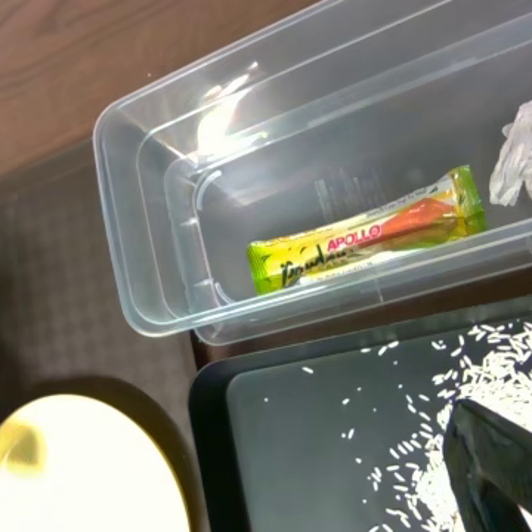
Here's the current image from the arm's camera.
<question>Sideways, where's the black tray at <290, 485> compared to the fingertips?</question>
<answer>right: 53 mm</answer>
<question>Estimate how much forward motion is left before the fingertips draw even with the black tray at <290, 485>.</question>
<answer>approx. 138 mm</answer>
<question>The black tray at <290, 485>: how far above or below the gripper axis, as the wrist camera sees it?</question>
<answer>down: 173 mm</answer>
